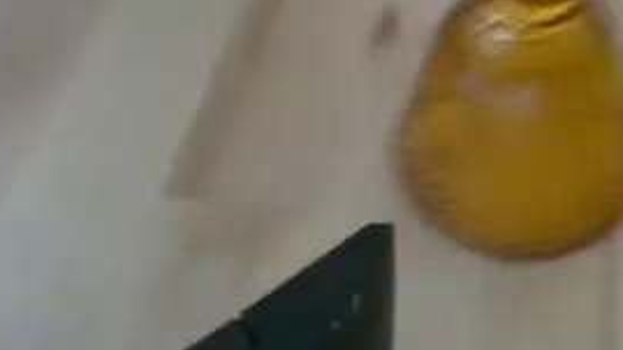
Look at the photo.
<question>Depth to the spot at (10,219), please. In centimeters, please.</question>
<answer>Approximately 21.8 cm</answer>
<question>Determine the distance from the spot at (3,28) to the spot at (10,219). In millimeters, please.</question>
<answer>Approximately 76 mm</answer>
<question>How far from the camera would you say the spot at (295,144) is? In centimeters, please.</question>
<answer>Approximately 21.4 cm</answer>
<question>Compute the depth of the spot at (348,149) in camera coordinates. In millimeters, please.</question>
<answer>Approximately 209 mm</answer>
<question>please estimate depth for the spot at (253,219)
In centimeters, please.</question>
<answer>Approximately 20.3 cm</answer>
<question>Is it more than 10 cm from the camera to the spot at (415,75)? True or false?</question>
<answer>True</answer>
